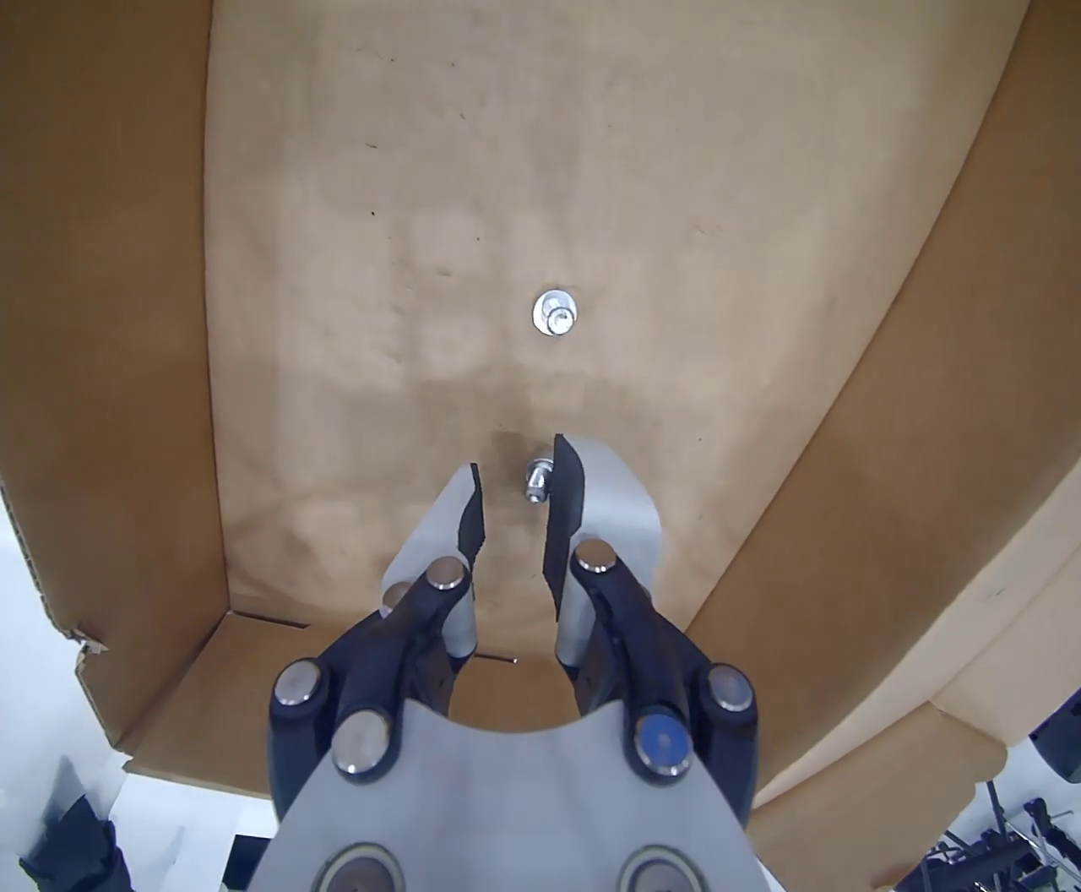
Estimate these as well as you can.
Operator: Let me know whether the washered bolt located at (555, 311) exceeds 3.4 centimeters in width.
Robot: no
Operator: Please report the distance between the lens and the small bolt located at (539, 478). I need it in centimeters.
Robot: The depth of the small bolt located at (539, 478) is 14.3 centimeters.
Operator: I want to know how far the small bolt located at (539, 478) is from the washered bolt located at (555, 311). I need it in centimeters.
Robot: Taking depth into account, the small bolt located at (539, 478) and the washered bolt located at (555, 311) are 5.6 centimeters apart.
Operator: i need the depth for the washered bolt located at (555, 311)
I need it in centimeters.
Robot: The camera is separated from the washered bolt located at (555, 311) by 12.2 centimeters.
